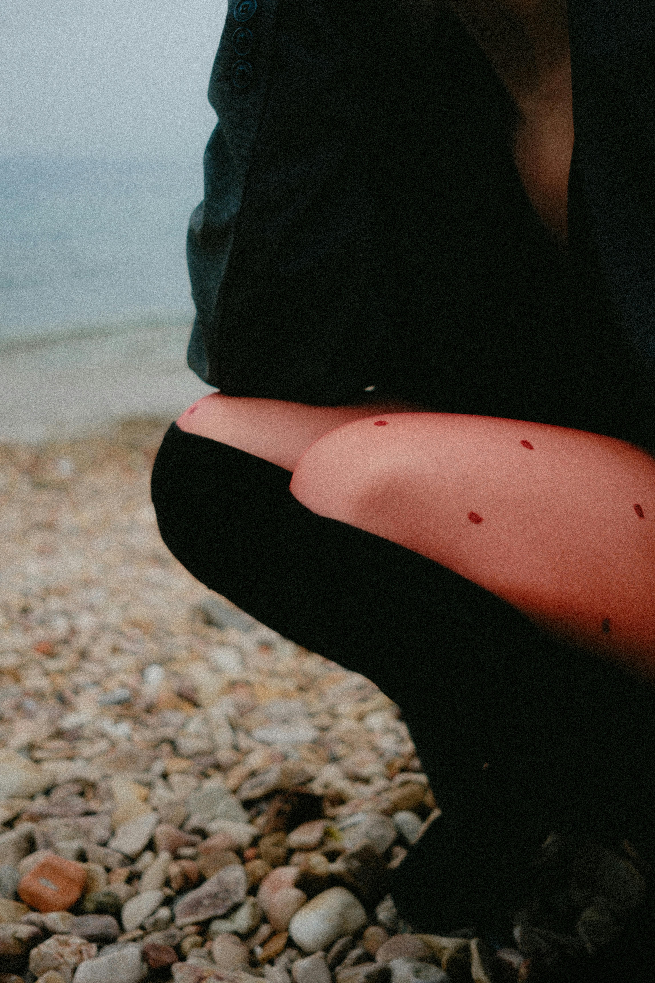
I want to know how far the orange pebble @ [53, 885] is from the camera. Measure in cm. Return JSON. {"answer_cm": 77.0}
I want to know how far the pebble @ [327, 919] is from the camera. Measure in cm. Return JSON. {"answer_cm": 75.9}
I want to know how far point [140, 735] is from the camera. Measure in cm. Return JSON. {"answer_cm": 100.0}
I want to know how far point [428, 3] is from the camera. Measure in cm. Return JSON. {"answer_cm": 65.6}
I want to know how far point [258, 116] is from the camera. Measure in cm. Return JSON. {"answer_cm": 63.5}
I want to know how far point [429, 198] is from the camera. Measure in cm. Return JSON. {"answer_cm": 68.3}
